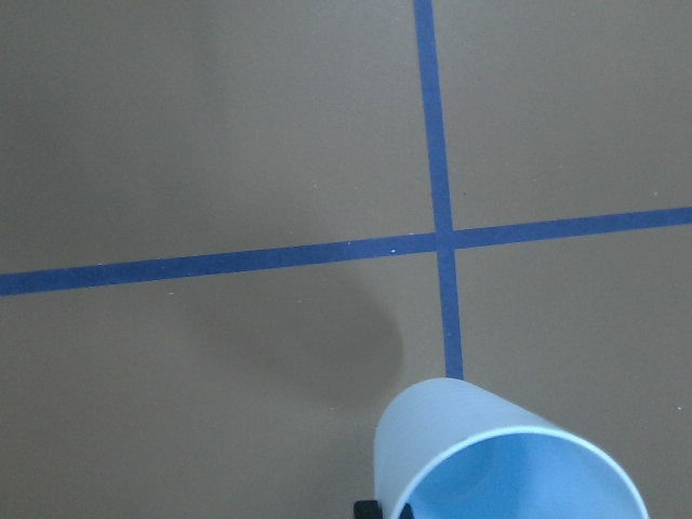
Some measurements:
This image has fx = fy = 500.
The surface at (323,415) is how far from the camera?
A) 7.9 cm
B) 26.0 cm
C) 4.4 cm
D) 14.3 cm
B) 26.0 cm
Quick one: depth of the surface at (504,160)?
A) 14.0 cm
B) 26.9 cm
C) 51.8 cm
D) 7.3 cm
B) 26.9 cm
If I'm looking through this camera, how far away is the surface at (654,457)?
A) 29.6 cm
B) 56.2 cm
A) 29.6 cm
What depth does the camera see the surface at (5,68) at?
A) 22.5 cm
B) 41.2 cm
A) 22.5 cm
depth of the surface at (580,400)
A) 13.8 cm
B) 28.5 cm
B) 28.5 cm
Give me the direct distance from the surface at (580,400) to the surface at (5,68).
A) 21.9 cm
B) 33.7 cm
B) 33.7 cm
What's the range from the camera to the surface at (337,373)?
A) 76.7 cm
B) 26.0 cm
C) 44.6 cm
B) 26.0 cm
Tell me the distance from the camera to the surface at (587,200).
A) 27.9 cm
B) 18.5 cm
A) 27.9 cm
